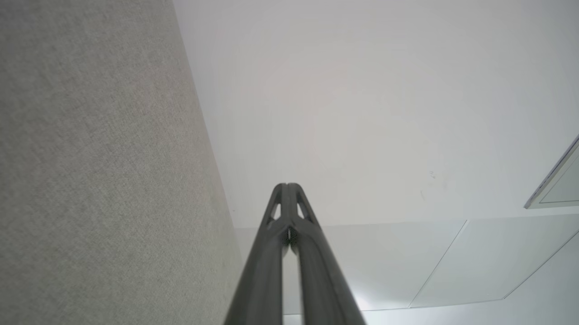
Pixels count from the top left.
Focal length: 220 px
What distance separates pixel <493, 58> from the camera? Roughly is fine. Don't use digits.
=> forty-five centimetres
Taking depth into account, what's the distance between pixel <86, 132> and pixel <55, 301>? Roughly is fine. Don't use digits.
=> eleven centimetres
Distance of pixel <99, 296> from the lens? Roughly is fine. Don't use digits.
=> sixteen centimetres
